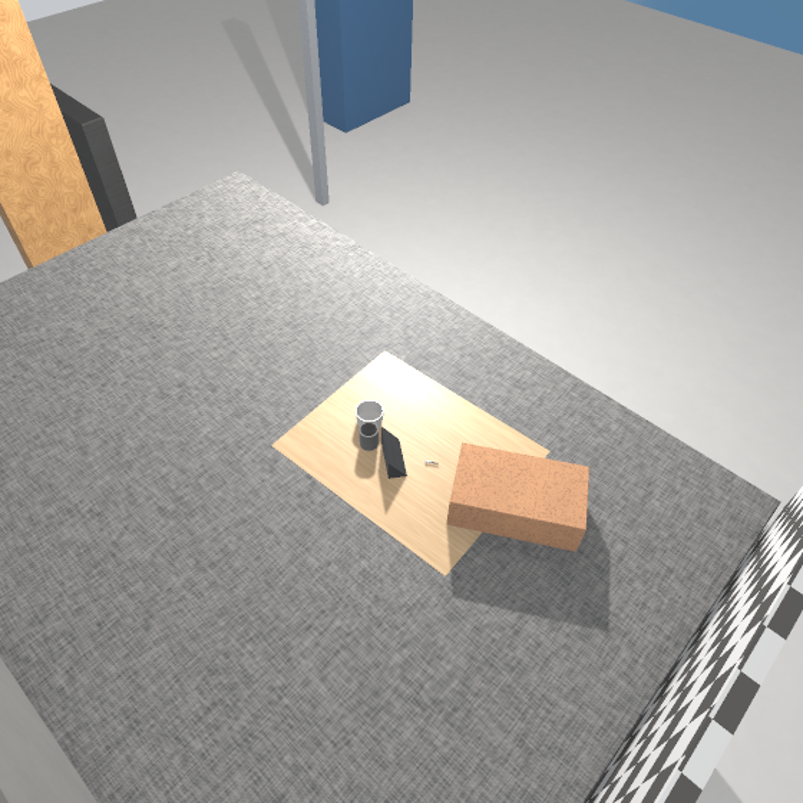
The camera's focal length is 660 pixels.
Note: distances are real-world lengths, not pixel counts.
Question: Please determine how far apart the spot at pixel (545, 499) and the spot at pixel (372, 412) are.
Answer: 34.0 cm.

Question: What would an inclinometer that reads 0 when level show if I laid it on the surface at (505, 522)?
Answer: 90°.

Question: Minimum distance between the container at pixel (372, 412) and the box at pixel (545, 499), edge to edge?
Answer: 15.1 cm.

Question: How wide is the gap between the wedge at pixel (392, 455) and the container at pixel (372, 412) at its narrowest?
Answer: 2.4 cm.

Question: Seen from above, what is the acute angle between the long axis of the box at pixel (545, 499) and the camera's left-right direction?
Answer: 13°.

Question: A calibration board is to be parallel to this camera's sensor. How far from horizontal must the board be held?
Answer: 40°.

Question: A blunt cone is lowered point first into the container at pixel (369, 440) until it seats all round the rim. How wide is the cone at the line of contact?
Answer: 2.7 cm.

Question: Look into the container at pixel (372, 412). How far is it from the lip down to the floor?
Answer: 2.2 cm.

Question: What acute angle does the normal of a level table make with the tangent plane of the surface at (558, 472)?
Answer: 90°.

